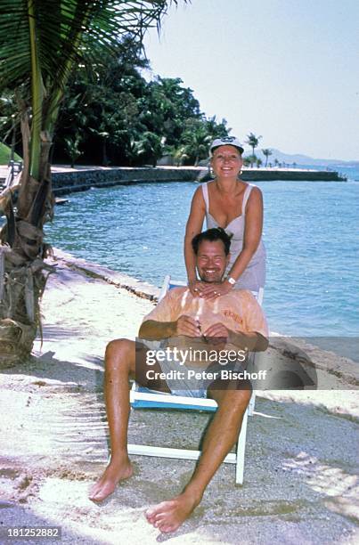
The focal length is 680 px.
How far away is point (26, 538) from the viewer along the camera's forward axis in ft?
8.15

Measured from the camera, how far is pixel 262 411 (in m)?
4.21

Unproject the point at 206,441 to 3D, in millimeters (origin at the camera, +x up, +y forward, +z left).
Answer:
(-696, 2811, -110)

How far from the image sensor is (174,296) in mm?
3551

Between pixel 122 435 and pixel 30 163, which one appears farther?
pixel 30 163

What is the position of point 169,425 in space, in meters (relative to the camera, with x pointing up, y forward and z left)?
(-0.86, 3.85, 0.06)

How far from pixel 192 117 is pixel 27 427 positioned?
70.0 metres

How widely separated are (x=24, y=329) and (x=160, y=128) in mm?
53116

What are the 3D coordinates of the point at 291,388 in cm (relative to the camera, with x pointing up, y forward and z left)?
(-82, 483, -80)

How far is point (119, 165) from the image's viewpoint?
48.7 meters

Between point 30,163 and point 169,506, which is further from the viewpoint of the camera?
point 30,163

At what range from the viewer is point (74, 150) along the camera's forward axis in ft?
122

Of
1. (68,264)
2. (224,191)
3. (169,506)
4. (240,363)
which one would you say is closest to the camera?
(169,506)

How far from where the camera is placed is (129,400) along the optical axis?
303cm

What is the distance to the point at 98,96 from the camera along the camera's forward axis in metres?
5.64

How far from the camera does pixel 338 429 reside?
393 cm

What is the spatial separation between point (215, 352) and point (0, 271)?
190cm

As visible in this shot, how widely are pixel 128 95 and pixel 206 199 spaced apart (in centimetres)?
4642

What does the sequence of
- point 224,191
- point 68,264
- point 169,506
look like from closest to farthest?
point 169,506, point 224,191, point 68,264

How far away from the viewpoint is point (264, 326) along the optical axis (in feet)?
11.2

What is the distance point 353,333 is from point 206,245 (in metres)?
7.00

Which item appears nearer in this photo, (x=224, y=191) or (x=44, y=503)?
(x=44, y=503)

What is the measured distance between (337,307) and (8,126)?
292 inches
